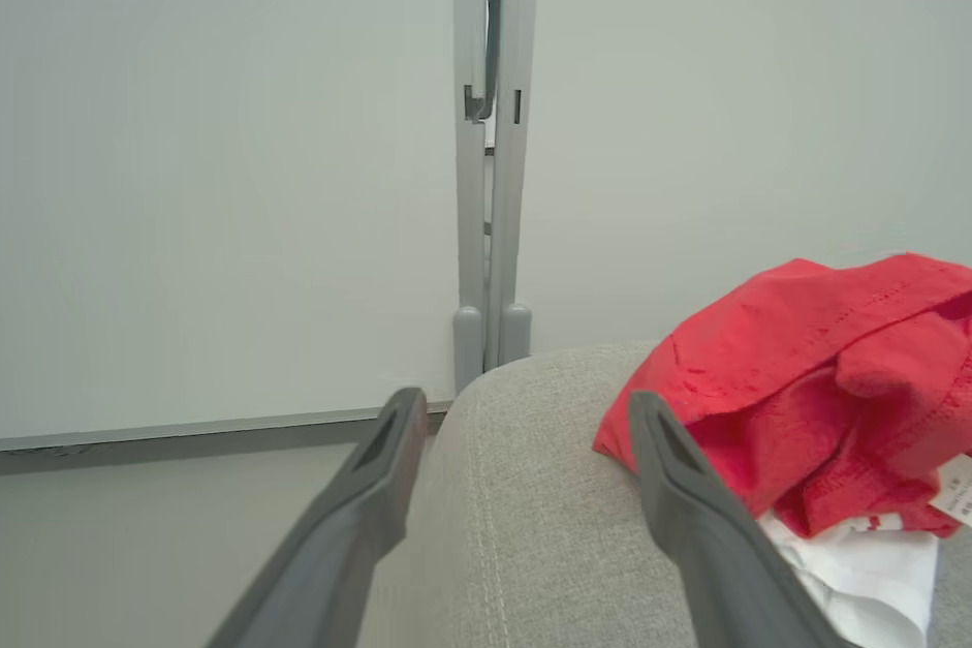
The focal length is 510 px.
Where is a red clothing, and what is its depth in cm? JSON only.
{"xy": [842, 376], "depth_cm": 19.1}
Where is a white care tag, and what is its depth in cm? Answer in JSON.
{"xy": [966, 498], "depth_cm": 19.8}
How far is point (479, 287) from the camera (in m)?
0.676
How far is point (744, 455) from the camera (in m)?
0.214
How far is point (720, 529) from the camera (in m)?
0.073
